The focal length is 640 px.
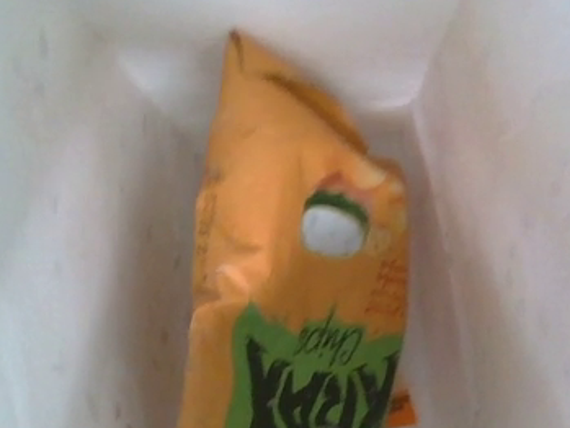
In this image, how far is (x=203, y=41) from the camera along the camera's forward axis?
0.215 meters

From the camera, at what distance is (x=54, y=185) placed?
0.181m

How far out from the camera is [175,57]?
22.3cm

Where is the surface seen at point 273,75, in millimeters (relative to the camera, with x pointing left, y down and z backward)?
(3, -48, -232)

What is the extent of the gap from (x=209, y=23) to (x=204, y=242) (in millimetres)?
69

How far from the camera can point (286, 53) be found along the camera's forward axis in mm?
232

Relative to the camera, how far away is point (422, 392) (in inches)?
12.67

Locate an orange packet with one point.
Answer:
(289, 358)

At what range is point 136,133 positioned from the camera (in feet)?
0.771

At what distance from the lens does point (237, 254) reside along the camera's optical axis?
0.216 meters

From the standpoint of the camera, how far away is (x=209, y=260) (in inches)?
8.59

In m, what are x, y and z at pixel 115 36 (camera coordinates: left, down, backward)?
(0.049, -0.052, -0.205)

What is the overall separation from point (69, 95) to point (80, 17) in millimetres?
22
